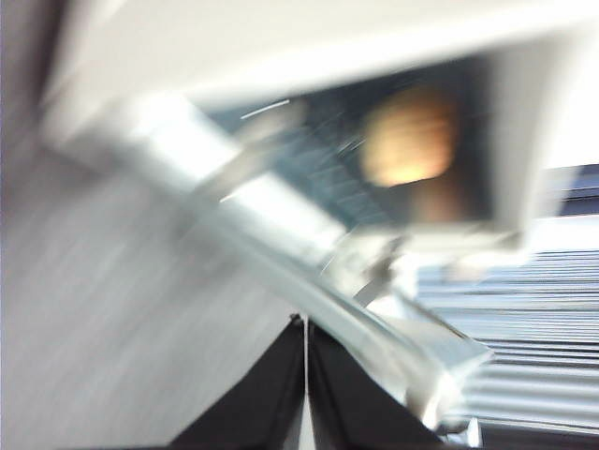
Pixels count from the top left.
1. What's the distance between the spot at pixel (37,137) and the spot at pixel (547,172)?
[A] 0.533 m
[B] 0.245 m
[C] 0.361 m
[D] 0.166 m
B
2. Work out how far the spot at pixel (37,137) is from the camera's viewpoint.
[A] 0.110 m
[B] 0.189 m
B
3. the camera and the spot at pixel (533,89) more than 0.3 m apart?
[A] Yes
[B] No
B
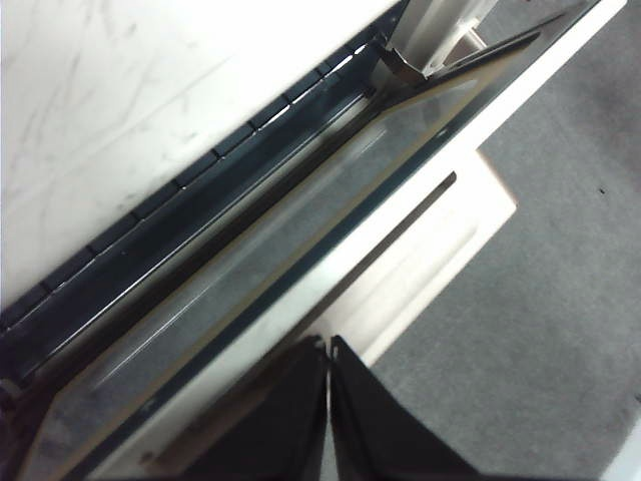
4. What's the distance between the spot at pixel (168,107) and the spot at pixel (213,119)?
0.010 m.
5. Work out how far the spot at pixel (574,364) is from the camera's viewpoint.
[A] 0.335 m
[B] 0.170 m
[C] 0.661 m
A
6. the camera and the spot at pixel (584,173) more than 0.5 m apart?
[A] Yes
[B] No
B
